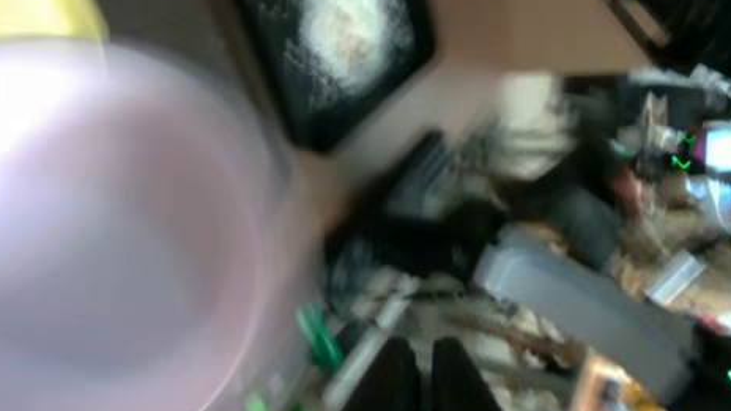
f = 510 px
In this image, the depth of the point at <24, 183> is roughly 11.4 inches.
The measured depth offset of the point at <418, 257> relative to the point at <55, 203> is 10.2 inches.
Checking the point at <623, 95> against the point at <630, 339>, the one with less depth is the point at <630, 339>.
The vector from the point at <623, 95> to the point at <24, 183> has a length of 130.1 inches.
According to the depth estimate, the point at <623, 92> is 118.2 inches from the camera.
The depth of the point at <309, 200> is 20.5 inches.
